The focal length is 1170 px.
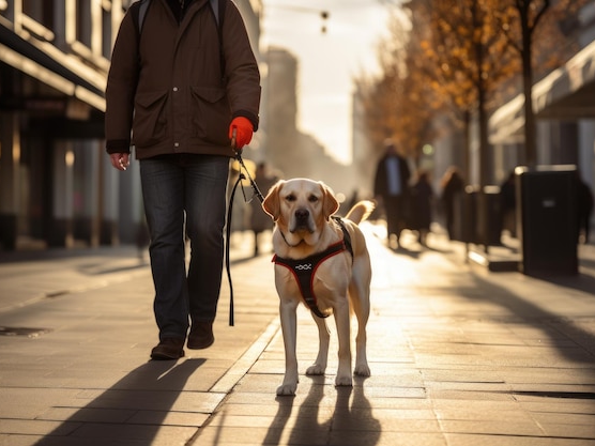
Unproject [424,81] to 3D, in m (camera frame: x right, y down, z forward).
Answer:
(3.42, -3.81, 31.70)

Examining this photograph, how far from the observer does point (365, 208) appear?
6458 mm

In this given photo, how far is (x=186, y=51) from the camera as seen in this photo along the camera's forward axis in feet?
21.3

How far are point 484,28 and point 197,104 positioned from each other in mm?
15280

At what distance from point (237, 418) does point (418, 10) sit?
29509 millimetres

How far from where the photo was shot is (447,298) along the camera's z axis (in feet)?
34.5

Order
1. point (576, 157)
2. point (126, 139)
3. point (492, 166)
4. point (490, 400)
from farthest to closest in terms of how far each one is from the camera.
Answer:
point (492, 166), point (576, 157), point (126, 139), point (490, 400)

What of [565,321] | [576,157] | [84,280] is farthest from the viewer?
[576,157]

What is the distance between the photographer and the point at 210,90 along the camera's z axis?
6506 mm

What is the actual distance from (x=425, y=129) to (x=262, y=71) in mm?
20959

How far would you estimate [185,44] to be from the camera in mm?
6502

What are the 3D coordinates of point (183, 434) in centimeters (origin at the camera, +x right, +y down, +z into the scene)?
(-41, 77, 426)

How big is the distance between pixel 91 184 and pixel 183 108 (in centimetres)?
2291

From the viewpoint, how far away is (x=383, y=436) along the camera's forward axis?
4271mm

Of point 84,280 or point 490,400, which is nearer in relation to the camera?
point 490,400

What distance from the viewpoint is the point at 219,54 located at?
655 centimetres

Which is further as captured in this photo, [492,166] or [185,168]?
[492,166]

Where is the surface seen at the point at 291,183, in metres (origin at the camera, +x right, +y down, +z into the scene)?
(-0.03, -0.19, 5.52)

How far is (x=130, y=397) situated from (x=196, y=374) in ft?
2.18

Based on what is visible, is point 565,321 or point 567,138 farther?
point 567,138

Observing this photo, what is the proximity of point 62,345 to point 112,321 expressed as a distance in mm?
1505

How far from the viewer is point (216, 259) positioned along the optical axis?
21.7 feet

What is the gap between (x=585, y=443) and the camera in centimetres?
419
